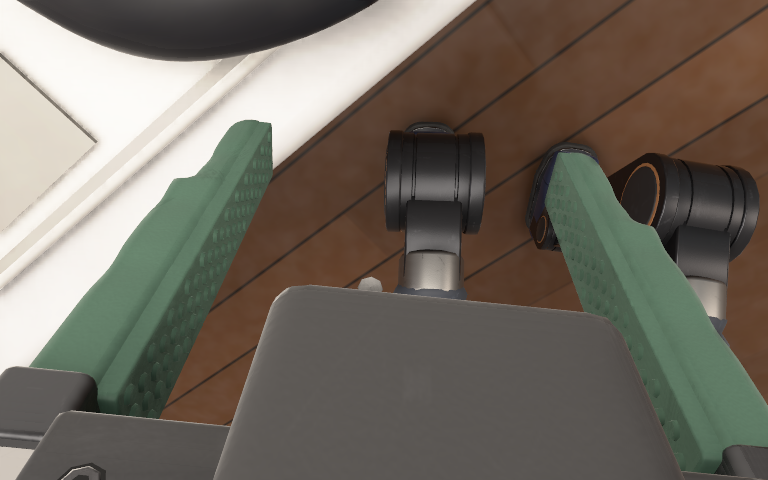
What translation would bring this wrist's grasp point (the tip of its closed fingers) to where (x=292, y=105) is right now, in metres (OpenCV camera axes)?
(-0.047, -0.036, 0.080)

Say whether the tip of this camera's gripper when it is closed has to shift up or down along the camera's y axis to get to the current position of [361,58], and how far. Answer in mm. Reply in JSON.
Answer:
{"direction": "up", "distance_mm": 52}

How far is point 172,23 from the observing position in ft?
0.610

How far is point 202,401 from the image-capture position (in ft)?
4.832

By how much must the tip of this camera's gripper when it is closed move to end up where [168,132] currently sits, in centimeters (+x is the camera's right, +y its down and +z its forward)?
(-10.0, -2.4, 7.8)

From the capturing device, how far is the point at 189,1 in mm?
180

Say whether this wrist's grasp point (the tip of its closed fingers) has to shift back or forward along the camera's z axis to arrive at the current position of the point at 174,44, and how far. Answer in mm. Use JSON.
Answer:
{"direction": "forward", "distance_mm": 26}

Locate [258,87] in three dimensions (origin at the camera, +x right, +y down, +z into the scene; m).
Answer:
(-0.053, -0.065, 0.244)

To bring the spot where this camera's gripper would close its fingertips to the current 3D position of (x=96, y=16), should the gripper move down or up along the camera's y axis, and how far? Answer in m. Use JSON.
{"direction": "up", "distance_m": 0.051}

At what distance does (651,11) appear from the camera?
2.967 ft

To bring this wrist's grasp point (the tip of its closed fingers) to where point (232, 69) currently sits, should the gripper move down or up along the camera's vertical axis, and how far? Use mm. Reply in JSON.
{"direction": "up", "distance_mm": 45}

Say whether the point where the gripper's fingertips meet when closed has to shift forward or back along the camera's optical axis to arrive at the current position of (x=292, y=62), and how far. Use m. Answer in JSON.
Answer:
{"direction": "forward", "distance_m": 0.070}

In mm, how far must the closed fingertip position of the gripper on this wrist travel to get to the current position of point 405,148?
439

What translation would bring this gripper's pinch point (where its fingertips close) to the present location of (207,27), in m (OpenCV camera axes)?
(-0.065, -0.046, 0.019)

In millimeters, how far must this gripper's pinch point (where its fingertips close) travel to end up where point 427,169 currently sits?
428

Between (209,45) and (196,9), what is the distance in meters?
0.013

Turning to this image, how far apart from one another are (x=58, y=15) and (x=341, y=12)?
0.096 m

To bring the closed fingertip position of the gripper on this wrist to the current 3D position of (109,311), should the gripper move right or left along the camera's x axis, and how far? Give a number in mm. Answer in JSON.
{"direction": "left", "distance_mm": 52}

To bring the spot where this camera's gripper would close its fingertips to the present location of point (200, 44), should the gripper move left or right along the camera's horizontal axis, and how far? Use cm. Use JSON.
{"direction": "left", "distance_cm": 6.9}
